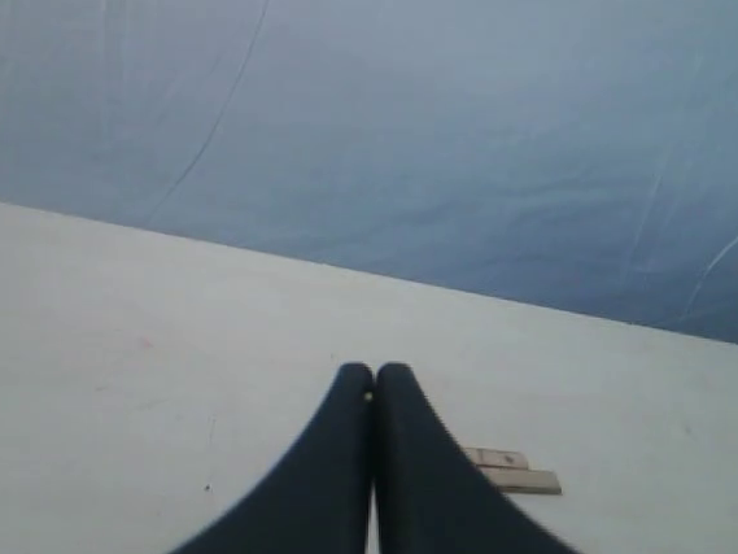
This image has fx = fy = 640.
Which is nearer to us in this shot, pixel (71, 227) or pixel (612, 51)?
Answer: Pixel (71, 227).
depth from camera for pixel (719, 169)
Roughly is fine.
Answer: Approx. 100 cm.
Pick the farther one: pixel (5, 279) or pixel (471, 350).
Answer: Pixel (471, 350).
Looking at this photo, what's the depth of pixel (261, 527)? Roughly is fine.
Answer: Approx. 7 cm.
What's the distance to pixel (131, 527) from the camera position? Roughly is fine.
Answer: Approx. 42 cm.
How far apart, point to point, are pixel (131, 527) and pixel (71, 227)? Roughly is fine.
Answer: Approx. 38 cm.
